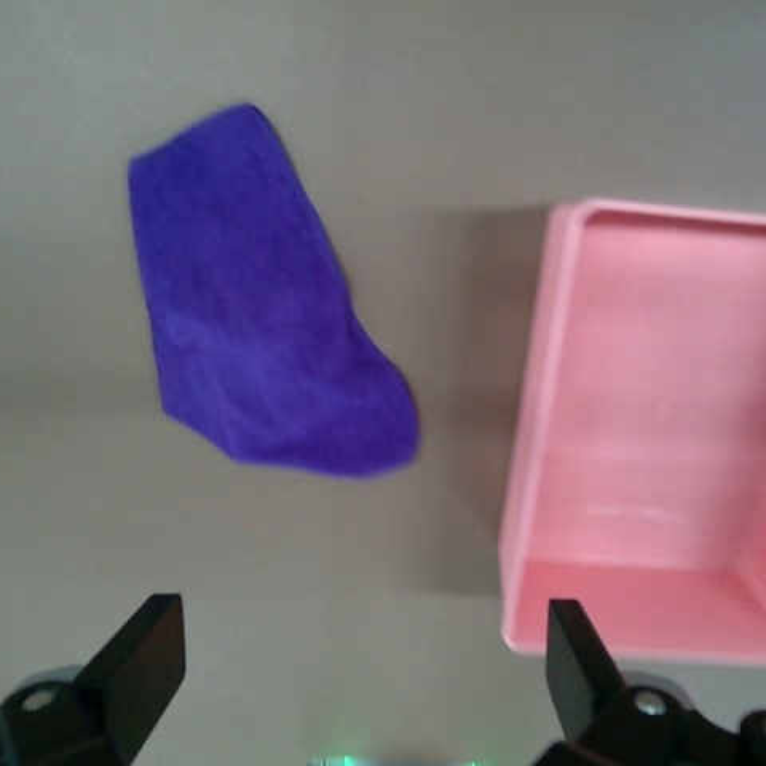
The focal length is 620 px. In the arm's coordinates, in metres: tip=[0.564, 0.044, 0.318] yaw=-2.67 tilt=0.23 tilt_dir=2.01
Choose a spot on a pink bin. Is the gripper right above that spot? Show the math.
Pink bin: pixel (715, 434)
Where the gripper would land: (395, 320)
Gap right in the picture ≈ 0.254 m
Gap up in the picture ≈ -0.096 m
Picture right, in the arm's axes = (cos(yaw), sin(yaw)) = (cos(-2.67), sin(-2.67)) = (-0.891, -0.454)
Picture up, in the arm's axes = (-sin(yaw), cos(yaw)) = (0.454, -0.891)
Move = gap right * picture right + gap up * picture up = 0.254 * (-0.891, -0.454) + (-0.096) * (0.454, -0.891) = (-0.270, -0.030) m
New position = tip + move = (0.564, 0.044) + (-0.270, -0.030) = (0.294, 0.014) m
Distance to move = sqrt((-0.270)^2 + (-0.030)^2) = 0.272 m
Lined up (within 0.02 m)? 0.272 >= 0.02, so no
